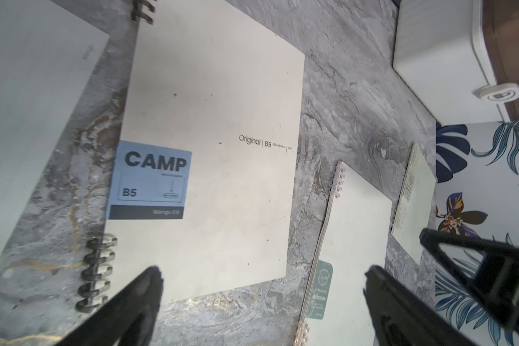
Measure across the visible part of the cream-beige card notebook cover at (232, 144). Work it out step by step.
Actual span: about 18.1 cm
Endpoints: (120, 134), (296, 150)
Span in the image = sqrt((296 - 120)^2 + (150 - 134)^2) = 177 px
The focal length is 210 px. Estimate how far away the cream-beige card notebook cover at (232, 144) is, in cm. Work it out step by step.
Depth = focal length * actual span / span in the image = 210 * 18.1 / 177 = 21.5 cm
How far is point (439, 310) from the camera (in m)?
0.596
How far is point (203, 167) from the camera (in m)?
0.203
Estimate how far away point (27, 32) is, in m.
0.139
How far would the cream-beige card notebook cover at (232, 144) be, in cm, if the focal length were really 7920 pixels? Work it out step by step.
Depth = focal length * actual span / span in the image = 7920 * 18.1 / 177 = 809.9 cm
